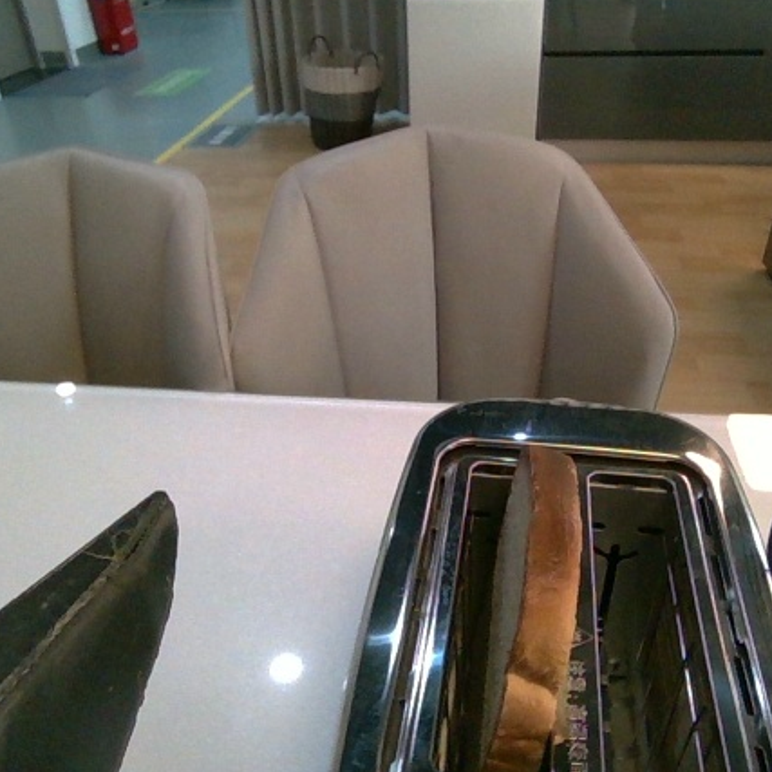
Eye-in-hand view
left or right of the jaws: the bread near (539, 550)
Right!
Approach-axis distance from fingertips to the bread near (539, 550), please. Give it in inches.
Roughly 3.7 inches ahead of the tips.
